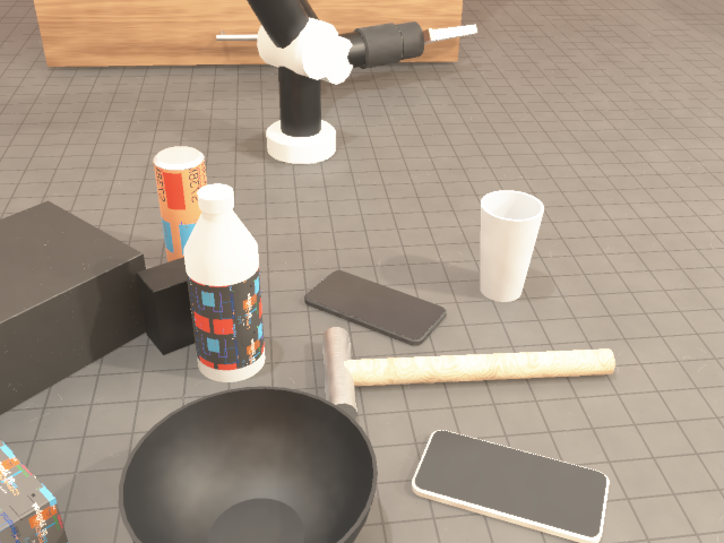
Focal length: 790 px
line length the cup at column 507, row 242 to point column 610, row 173: 40.2 centimeters
point column 322, row 477 depth from viewpoint: 63.5 centimeters
sensor-to-phone at column 513, row 485 distance: 64.6 centimeters
